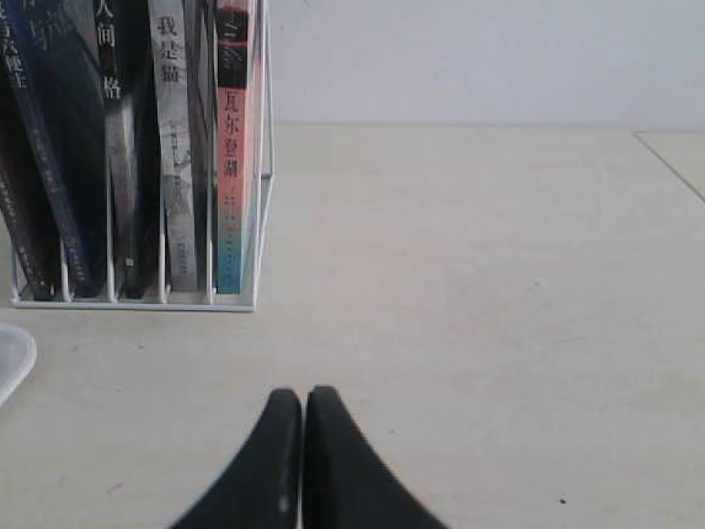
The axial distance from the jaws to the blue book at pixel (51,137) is 0.26 metres.
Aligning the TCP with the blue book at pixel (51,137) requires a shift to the left.
